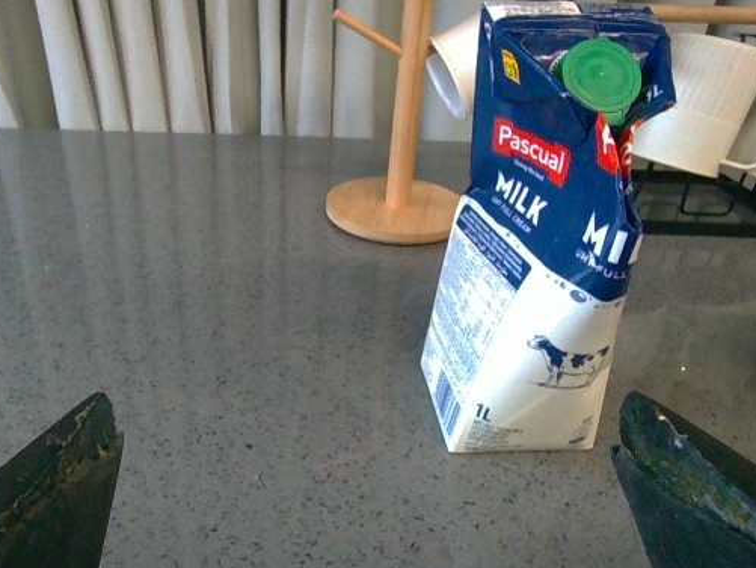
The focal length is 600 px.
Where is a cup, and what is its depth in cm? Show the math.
Pixel: (717, 73)
Opposite edges: (686, 172), (716, 37)
Size in pixels = sqrt((716 - 686)^2 + (172 - 37)^2) = 138 px
True size: about 10.0 cm
Depth = focal length * true size / size in pixels = 600 * 10.0 / 138 = 43.5 cm
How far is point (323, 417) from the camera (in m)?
0.317
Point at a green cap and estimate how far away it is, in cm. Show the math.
Pixel: (599, 73)
Opposite edges: (570, 49), (635, 99)
Size in pixels = sqrt((635 - 570)^2 + (99 - 49)^2) = 82 px
True size: about 3.0 cm
Depth = focal length * true size / size in pixels = 600 * 3.0 / 82 = 22.0 cm
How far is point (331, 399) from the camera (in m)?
0.331
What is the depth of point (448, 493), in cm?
27.6
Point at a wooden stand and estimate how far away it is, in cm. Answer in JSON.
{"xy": [396, 209], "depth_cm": 53.2}
